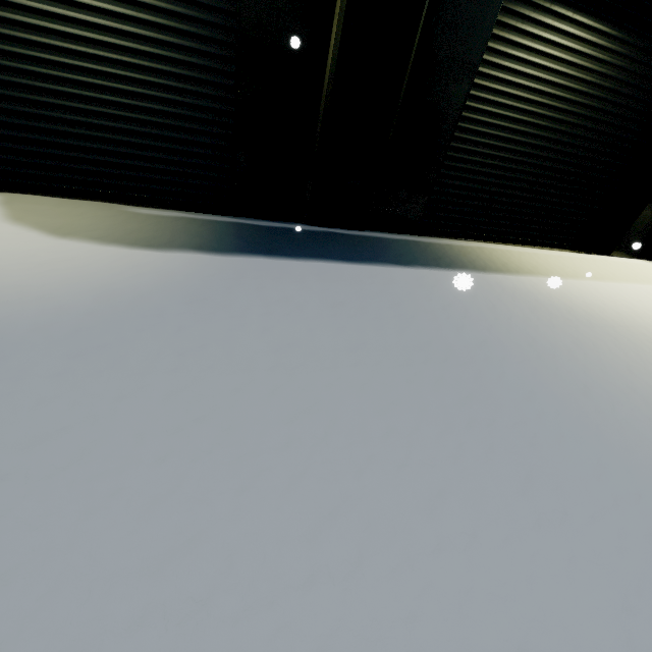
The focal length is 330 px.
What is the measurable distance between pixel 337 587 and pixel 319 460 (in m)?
0.57

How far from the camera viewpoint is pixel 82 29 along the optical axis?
3469 millimetres

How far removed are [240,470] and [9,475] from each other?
1.01m

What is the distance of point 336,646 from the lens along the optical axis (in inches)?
48.1

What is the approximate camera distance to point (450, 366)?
277 centimetres

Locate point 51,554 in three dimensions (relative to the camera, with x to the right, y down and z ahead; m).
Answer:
(-1.07, 0.89, 1.28)

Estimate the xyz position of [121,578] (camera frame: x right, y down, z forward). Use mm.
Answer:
(-787, 972, 1257)

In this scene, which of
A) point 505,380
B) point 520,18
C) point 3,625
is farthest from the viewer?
point 520,18

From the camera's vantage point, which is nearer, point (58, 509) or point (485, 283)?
point (58, 509)

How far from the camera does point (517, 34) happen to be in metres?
4.49

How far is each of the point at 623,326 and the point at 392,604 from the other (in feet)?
15.1

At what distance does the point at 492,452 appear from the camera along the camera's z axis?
2.11m

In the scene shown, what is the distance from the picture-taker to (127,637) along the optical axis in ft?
3.73

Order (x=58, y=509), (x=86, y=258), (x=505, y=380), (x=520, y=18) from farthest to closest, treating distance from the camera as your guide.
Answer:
(x=520, y=18) > (x=86, y=258) > (x=505, y=380) > (x=58, y=509)

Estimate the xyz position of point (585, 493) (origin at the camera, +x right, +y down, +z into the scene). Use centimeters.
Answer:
(159, 103, 199)

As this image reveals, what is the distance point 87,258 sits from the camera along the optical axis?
9.81 ft

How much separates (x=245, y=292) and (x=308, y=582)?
89.5 inches

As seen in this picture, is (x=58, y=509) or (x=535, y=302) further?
(x=535, y=302)

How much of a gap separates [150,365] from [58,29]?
3.99m

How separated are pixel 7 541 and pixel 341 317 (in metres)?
2.42

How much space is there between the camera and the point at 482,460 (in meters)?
2.05

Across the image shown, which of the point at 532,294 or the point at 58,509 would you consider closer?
the point at 58,509

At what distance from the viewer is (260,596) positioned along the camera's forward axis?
1.30m
